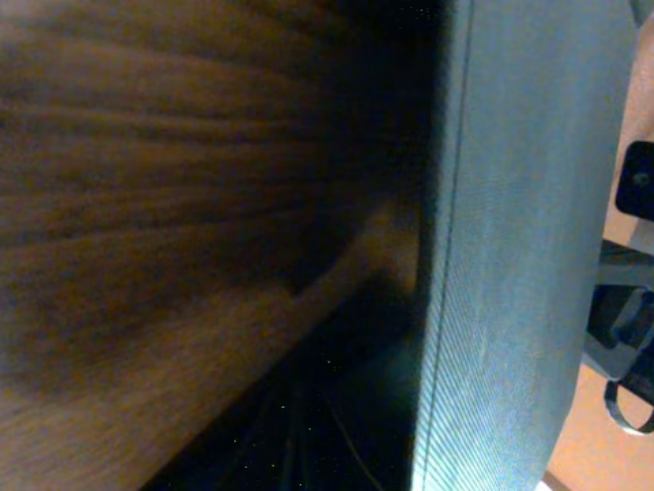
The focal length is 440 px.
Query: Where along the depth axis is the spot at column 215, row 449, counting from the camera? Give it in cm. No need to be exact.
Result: 14 centimeters.
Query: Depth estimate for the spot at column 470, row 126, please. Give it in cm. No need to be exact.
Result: I'd say 6 centimeters.
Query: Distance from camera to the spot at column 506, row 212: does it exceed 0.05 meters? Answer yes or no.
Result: yes
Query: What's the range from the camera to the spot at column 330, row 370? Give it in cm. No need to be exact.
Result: Depth: 18 centimeters.
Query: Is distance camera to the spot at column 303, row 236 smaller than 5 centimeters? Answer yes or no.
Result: no
